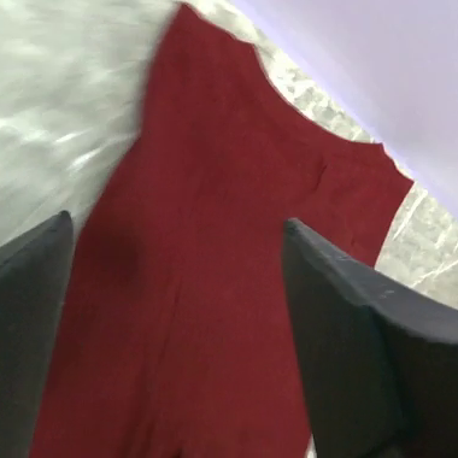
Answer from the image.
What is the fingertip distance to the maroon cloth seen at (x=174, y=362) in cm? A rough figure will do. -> 19 cm
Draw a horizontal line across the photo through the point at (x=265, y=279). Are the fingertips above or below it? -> above
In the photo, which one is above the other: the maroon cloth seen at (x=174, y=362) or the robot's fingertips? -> the robot's fingertips
